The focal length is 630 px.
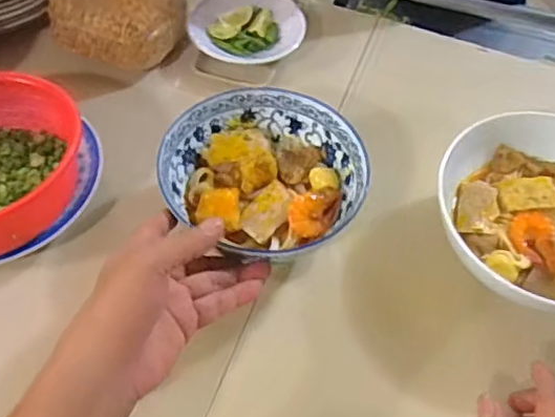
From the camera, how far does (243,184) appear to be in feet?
1.765

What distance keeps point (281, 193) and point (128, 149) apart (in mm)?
183

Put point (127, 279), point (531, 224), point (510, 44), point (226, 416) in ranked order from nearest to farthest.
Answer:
1. point (127, 279)
2. point (226, 416)
3. point (531, 224)
4. point (510, 44)

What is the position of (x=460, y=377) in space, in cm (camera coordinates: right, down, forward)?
(14.9, 13.8, 50.7)

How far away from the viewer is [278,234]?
0.519m

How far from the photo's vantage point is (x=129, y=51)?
0.645 metres

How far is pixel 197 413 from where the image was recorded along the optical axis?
1.567 feet

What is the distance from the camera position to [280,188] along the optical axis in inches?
21.21

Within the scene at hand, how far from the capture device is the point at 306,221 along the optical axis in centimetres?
52.0

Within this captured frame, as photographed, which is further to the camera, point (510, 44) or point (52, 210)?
point (510, 44)

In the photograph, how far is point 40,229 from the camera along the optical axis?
517 millimetres

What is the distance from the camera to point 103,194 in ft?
1.934

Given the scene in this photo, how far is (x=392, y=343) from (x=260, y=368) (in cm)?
11.2

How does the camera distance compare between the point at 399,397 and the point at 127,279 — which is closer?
the point at 127,279

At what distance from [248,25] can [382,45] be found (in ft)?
0.500

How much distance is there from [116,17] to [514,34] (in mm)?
752

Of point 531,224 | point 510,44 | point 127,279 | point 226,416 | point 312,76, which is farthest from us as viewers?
point 510,44

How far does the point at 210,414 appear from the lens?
0.477 m

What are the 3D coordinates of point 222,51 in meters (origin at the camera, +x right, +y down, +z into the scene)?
(-0.058, -0.165, 0.678)

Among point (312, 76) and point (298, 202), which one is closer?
point (298, 202)

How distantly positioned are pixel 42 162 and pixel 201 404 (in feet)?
0.839

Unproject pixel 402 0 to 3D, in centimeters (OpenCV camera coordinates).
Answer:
(21.8, -36.1, 111.4)

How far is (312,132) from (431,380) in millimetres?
240
